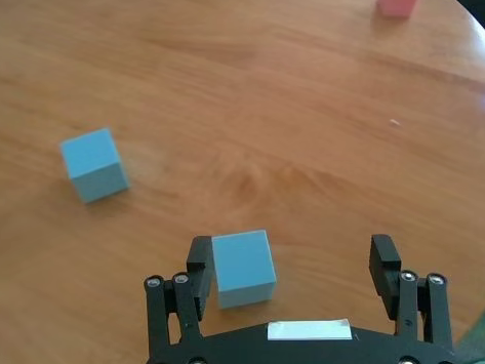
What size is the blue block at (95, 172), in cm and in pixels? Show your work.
Physical size ≈ 4.1 cm
Edges: (83, 135), (104, 196)
Apparent size = √((104 - 83)² + (196 - 135)²) = 65 px
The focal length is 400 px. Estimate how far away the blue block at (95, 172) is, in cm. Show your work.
Depth = focal length × physical size / apparent size = 400 × 4.1 / 65 = 25.2 cm
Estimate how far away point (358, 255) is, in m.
0.249
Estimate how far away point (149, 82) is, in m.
0.331
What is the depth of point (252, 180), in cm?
27.8
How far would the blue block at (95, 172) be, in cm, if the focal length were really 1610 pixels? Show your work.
Depth = focal length × physical size / apparent size = 1610 × 4.1 / 65 = 101.6 cm
